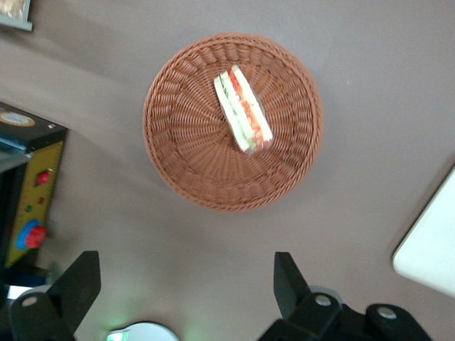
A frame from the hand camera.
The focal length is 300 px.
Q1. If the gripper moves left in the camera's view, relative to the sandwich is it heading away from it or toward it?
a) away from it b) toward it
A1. a

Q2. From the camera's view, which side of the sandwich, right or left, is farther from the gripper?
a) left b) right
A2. b

